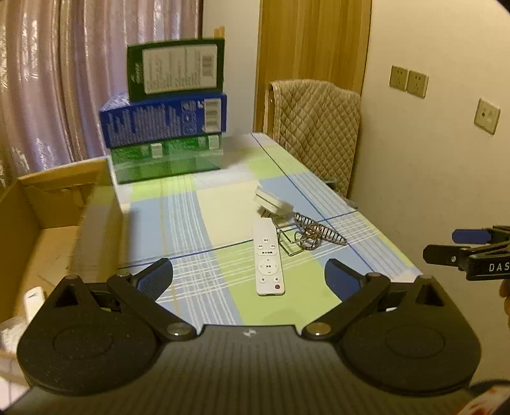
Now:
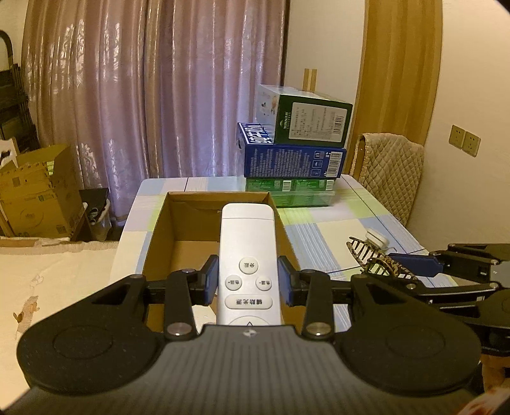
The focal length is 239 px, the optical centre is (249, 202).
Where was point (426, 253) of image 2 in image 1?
[357, 217]
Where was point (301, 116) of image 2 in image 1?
[156, 64]
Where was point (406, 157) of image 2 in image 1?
[335, 106]
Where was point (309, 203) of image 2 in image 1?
[193, 168]
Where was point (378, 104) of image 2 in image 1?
[289, 48]
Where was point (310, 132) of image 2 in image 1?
[172, 80]
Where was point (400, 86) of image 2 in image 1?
[317, 25]
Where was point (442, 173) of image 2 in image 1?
[385, 122]
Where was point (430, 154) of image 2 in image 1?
[369, 102]
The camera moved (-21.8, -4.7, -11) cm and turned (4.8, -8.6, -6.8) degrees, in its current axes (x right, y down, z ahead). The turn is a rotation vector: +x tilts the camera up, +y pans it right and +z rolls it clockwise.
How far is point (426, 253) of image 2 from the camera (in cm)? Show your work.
Match in image 1: (357, 217)
Lens distortion: too large to triangulate
Estimated depth ≈ 53.0 cm
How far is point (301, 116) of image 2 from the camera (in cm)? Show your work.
Match in image 1: (156, 64)
Lens distortion: too large to triangulate
Estimated depth ≈ 54.4 cm
